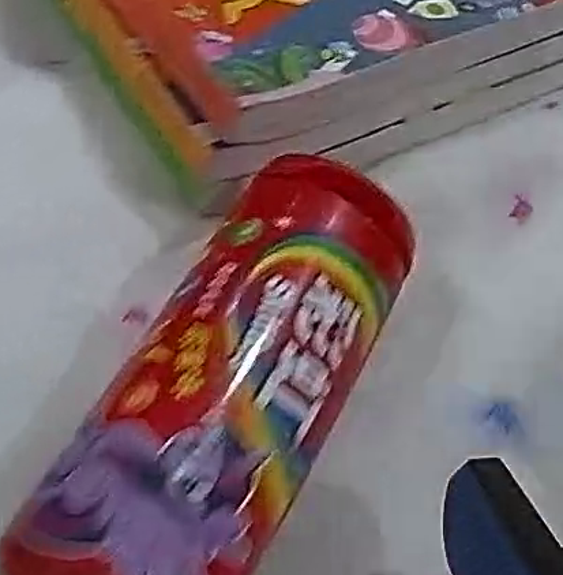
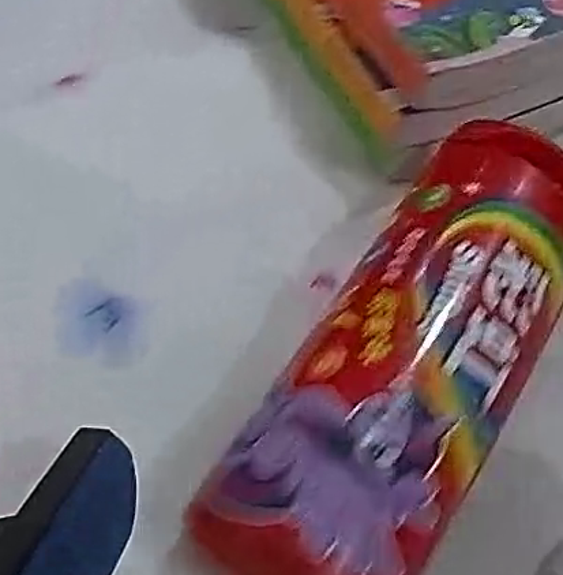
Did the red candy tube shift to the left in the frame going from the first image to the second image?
no

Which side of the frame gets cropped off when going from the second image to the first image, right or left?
left

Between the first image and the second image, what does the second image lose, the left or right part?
right

